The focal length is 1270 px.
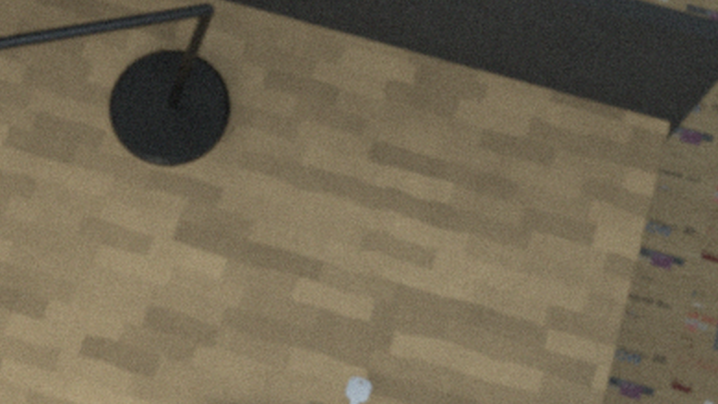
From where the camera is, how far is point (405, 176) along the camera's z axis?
54.54 inches

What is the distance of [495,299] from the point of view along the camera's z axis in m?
1.35

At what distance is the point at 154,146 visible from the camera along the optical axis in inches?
53.68

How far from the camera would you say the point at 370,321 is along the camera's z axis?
134.0cm

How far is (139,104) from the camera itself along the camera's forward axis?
1.38m

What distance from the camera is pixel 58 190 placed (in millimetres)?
1364
